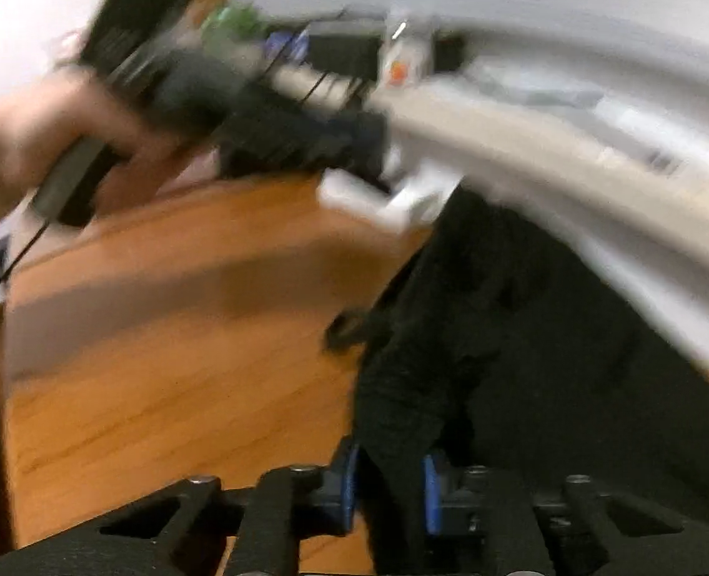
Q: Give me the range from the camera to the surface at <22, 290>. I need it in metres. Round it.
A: It's roughly 0.38 metres from the lens.
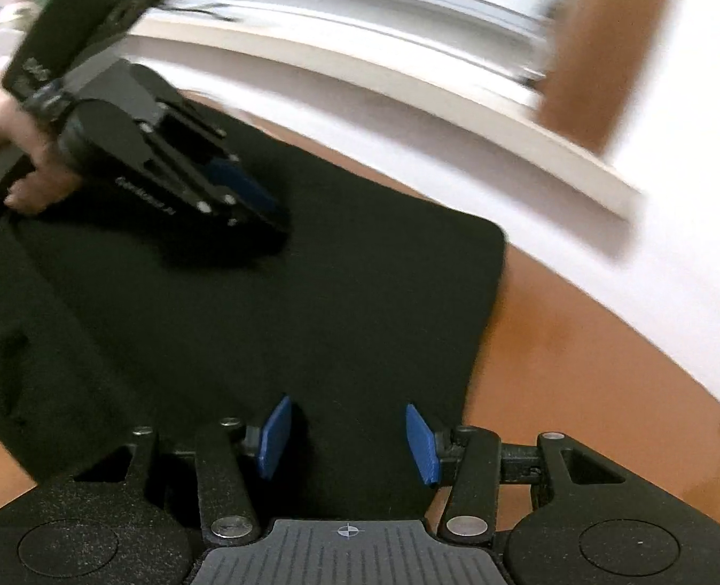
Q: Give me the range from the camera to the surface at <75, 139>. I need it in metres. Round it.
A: It's roughly 0.13 metres from the lens.
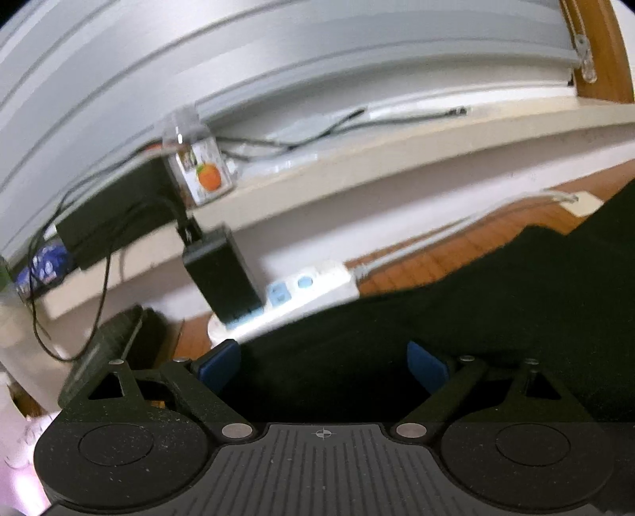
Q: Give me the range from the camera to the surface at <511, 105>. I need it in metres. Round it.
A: It's roughly 0.28 metres from the lens.
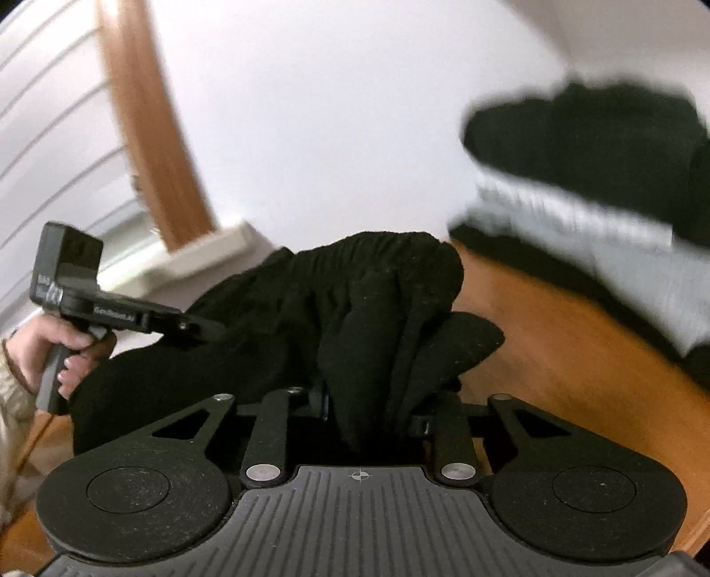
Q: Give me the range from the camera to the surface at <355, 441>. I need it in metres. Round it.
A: It's roughly 0.09 metres from the lens.
